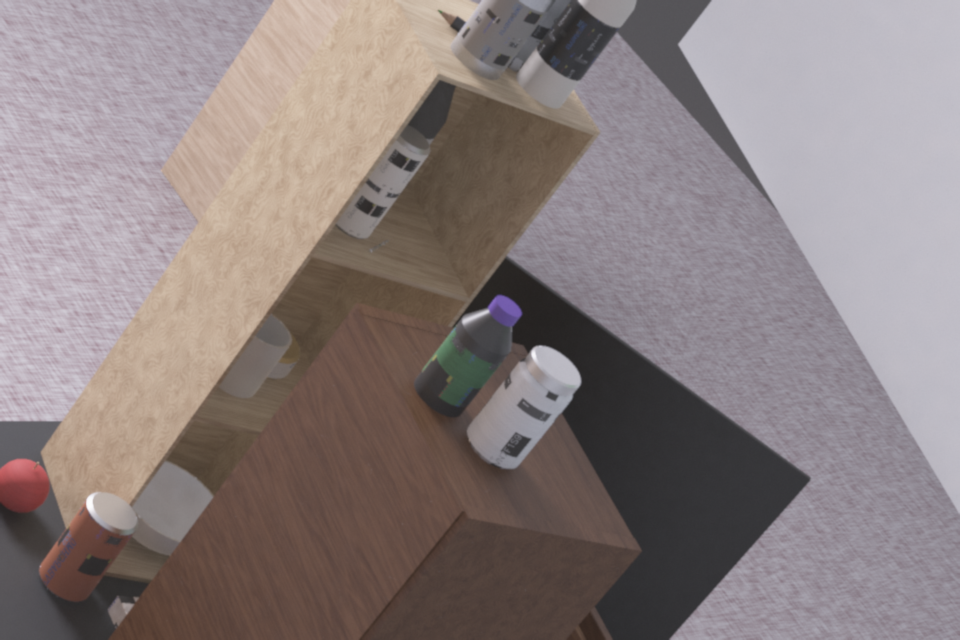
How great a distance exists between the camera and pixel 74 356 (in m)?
4.734

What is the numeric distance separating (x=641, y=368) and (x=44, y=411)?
74.64 inches

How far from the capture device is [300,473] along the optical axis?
2438 millimetres

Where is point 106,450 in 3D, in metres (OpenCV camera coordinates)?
(-0.442, 0.154, 2.846)

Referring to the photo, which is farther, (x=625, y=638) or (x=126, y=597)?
(x=625, y=638)

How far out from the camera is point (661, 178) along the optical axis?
24.160ft

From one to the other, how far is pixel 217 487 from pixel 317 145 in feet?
1.969

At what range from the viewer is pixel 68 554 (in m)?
2.743

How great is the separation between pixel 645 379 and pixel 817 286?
458.4 centimetres

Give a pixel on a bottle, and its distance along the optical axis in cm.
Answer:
(468,358), 232.6 cm

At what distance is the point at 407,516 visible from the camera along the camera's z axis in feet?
7.539

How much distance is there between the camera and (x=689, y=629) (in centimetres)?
534.3

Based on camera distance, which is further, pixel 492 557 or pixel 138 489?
pixel 138 489

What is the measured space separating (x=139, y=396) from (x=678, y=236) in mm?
4393

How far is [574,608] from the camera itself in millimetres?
2407

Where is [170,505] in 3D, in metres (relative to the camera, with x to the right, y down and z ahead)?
(-0.386, 0.231, 3.004)

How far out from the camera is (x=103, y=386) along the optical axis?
9.458ft

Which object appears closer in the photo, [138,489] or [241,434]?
[138,489]
